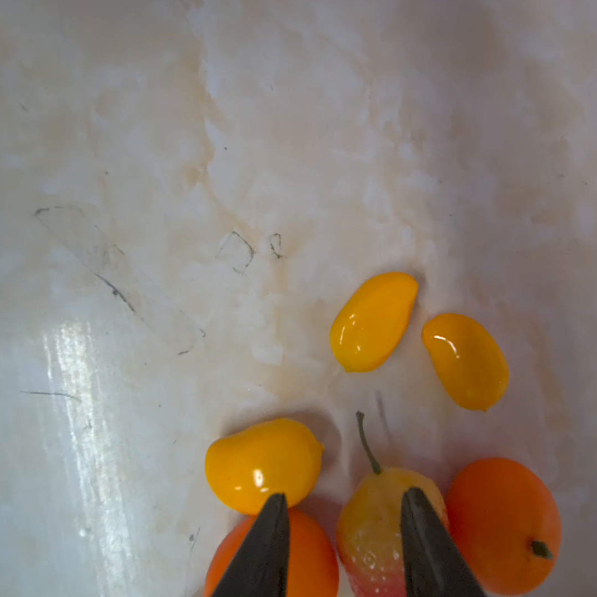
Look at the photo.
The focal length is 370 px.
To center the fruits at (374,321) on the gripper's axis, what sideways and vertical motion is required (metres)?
Right by 0.012 m, then up by 0.022 m.
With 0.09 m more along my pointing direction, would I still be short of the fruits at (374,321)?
No.
